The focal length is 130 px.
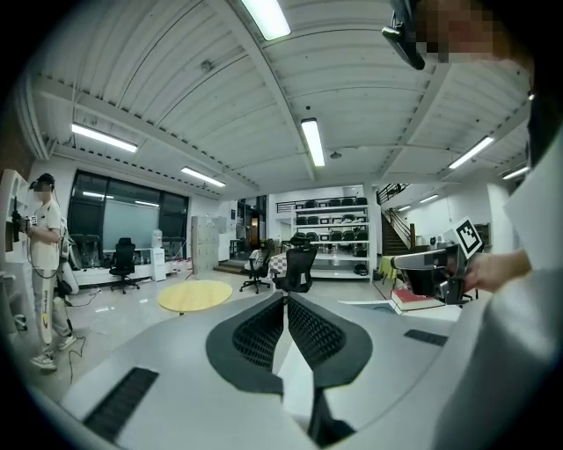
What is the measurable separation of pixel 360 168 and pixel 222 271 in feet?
17.005

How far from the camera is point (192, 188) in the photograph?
399.4 cm

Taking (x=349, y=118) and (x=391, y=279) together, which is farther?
(x=391, y=279)

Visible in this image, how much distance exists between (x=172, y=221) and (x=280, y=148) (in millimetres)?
4008

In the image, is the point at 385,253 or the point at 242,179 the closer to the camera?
the point at 242,179

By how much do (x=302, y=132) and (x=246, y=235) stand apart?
420.8 cm

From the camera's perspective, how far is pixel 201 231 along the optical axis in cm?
389.3

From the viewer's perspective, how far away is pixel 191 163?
2.665 metres

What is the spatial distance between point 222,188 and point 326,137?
3767mm

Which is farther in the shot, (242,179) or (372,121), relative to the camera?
(242,179)

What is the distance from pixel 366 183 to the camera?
326.6 centimetres

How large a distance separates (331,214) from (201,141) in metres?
3.522

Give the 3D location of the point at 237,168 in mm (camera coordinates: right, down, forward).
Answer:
(-1206, -1508, 3150)

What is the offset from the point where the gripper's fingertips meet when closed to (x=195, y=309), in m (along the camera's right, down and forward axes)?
(-0.552, 0.461, 0.542)

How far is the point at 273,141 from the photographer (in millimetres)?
2243

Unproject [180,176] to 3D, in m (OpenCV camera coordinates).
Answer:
(-3.083, -1.516, 3.246)

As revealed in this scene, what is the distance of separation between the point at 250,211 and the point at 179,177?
9.319ft

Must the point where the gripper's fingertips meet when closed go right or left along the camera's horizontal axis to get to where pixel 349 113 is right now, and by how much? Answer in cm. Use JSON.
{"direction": "right", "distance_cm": 95.8}

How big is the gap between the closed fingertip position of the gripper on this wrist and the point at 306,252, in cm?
177.8

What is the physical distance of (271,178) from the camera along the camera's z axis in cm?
390.0

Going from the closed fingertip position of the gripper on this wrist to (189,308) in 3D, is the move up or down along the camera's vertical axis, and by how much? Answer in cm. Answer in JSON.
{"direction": "down", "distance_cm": 46.2}

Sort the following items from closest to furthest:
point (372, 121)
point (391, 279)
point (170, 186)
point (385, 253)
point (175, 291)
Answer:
point (175, 291) → point (372, 121) → point (391, 279) → point (170, 186) → point (385, 253)

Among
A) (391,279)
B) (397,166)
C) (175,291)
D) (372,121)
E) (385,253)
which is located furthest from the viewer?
(385,253)

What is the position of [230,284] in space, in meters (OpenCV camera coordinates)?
(-1.322, 1.416, 2.977)

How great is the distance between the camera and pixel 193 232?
3733 mm

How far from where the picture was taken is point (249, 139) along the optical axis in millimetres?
2135

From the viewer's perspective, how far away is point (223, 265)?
435.2 cm
